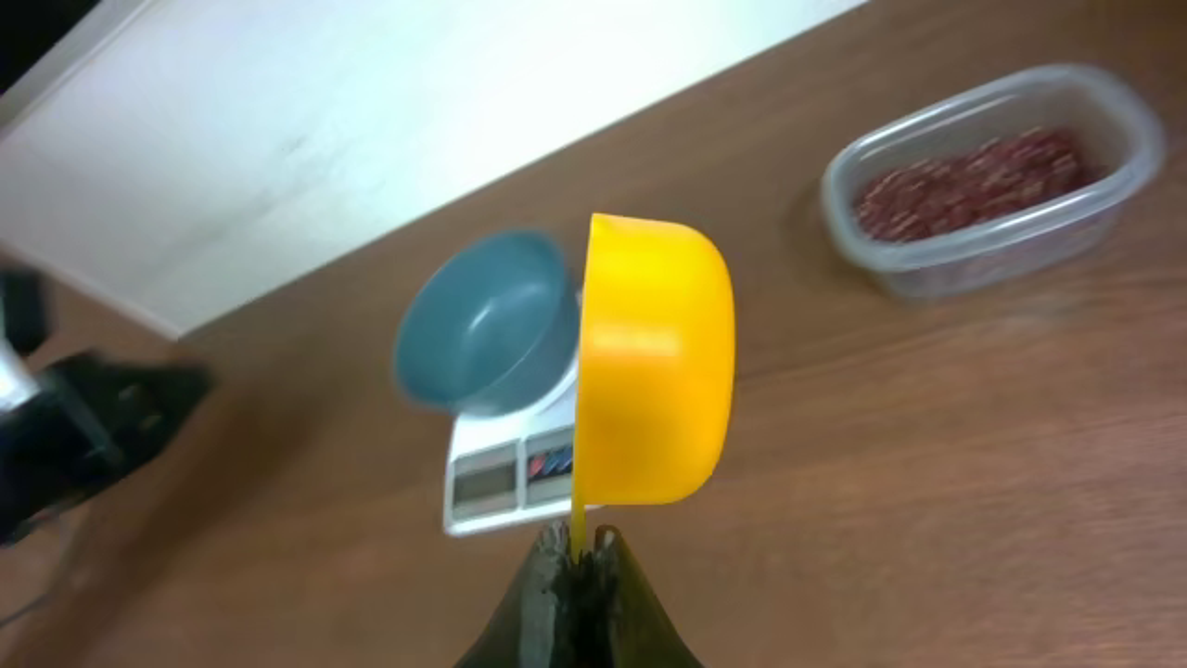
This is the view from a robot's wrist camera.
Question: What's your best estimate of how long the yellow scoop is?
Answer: 50 millimetres.

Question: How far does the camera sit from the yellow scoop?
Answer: 101 millimetres.

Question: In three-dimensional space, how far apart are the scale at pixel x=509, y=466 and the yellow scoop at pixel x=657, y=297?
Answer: 407 millimetres.

